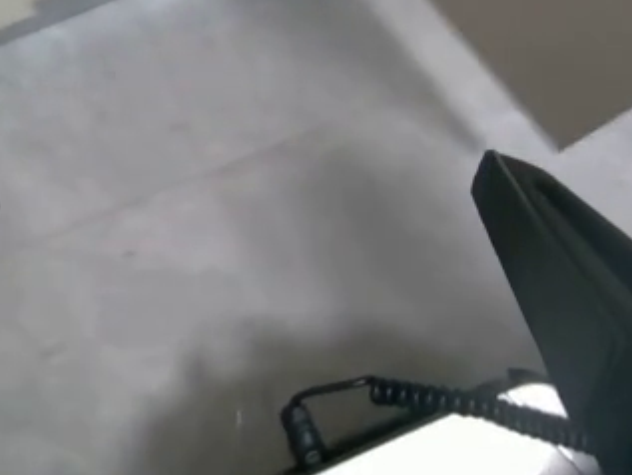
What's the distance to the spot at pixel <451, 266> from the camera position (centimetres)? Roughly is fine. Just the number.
79
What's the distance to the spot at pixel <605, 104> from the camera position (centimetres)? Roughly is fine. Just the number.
58
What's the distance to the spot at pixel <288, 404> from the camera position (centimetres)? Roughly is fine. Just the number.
73
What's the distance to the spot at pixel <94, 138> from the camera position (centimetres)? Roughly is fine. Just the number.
75
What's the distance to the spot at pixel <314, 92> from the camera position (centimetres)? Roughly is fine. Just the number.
81
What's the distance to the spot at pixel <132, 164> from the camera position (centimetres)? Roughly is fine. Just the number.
75
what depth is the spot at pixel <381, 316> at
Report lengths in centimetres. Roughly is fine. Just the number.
77
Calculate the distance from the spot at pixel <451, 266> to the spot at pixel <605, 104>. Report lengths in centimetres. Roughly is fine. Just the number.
27
